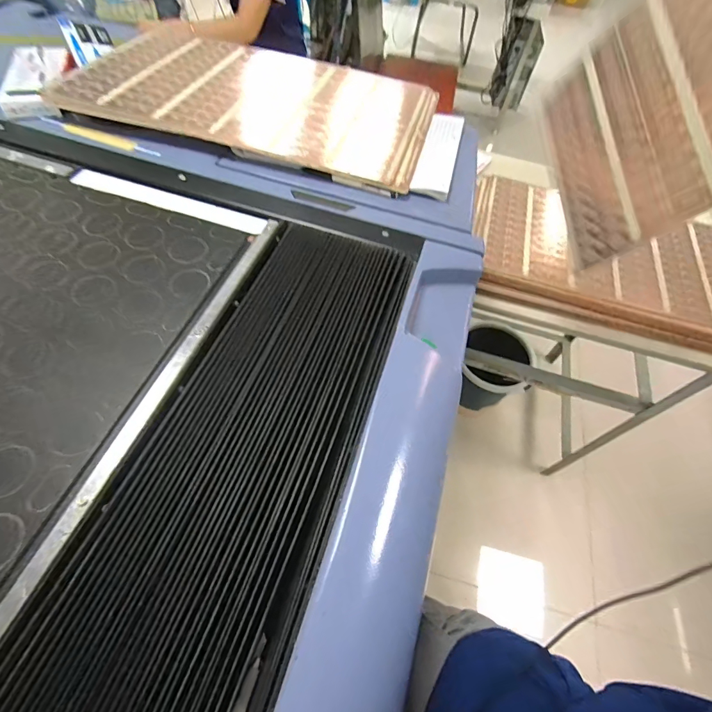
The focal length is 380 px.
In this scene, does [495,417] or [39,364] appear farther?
[495,417]

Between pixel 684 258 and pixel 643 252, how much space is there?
7.8 centimetres

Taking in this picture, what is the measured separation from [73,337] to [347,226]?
315 mm

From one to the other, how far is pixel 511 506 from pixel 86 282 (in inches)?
52.01

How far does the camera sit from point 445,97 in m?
2.036

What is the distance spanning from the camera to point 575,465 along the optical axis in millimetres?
1267

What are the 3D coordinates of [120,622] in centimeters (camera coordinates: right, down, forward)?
(-17.1, 19.4, 27.8)

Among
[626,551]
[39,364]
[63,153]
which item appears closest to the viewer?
[39,364]

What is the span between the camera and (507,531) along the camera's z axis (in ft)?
4.158

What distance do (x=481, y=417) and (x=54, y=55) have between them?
132.5 cm

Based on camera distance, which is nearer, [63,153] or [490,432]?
[63,153]

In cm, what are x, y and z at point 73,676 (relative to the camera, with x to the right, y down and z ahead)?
(-18.5, 21.0, 25.1)

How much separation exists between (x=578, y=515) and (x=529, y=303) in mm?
895

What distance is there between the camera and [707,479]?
4.175ft

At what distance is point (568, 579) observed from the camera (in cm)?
120.5

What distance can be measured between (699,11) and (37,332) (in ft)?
2.410

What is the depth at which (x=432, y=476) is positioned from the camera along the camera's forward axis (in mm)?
375

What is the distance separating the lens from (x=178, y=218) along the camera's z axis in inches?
18.28

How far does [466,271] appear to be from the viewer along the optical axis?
458mm

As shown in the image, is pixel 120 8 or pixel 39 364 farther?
pixel 120 8

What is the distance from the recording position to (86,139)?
1.706ft

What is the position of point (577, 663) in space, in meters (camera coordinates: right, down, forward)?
(0.593, 0.821, 1.026)

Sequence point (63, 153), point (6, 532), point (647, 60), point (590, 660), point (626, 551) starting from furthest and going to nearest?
point (626, 551) > point (590, 660) > point (63, 153) > point (647, 60) > point (6, 532)
